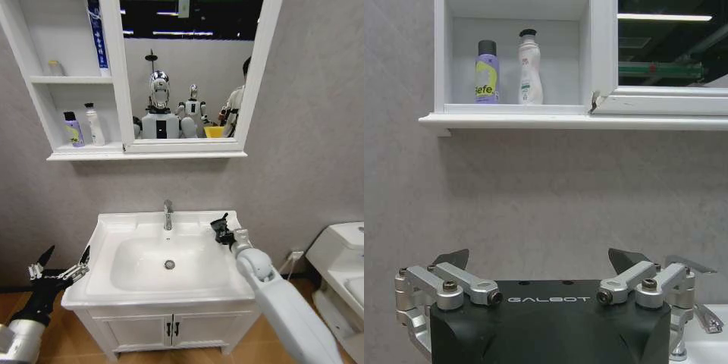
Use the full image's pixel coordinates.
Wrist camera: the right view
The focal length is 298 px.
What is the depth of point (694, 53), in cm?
57.3
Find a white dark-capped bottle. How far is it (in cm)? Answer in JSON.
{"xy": [530, 67], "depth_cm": 54.8}
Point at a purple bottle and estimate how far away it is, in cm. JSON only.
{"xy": [487, 71], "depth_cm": 53.5}
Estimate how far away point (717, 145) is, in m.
0.65
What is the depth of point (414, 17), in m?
0.62
